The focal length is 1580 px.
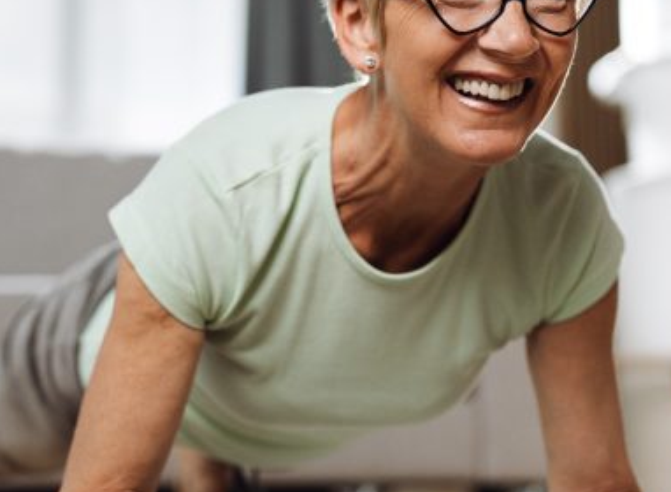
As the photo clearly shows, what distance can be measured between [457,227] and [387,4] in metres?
0.29

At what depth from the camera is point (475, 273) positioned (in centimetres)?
162

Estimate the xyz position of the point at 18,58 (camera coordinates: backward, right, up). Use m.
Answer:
(-5.01, -1.01, 0.60)

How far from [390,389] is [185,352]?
0.31 meters

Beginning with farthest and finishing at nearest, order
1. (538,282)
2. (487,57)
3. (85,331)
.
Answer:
(85,331) > (538,282) > (487,57)

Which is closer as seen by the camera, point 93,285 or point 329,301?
point 329,301

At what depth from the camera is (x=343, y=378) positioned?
1669 millimetres

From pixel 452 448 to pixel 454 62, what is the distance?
6.75 feet

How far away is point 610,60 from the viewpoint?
4378mm

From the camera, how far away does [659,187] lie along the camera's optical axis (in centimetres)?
397

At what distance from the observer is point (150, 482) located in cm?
144

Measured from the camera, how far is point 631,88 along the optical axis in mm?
4224

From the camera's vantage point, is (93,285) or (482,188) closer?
(482,188)

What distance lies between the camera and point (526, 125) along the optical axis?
55.1 inches

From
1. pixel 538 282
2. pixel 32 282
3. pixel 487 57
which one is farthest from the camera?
pixel 32 282

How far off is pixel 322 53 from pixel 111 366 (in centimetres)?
349

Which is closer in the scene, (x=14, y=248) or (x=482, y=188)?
(x=482, y=188)

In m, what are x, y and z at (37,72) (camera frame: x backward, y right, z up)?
(-5.03, -0.95, 0.55)

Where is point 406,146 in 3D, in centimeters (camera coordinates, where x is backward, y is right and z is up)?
(-150, 7, 9)

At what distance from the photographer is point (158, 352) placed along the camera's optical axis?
1.44 metres

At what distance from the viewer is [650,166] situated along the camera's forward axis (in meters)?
4.22

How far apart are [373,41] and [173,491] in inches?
81.7

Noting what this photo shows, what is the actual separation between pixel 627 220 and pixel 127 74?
1.78m
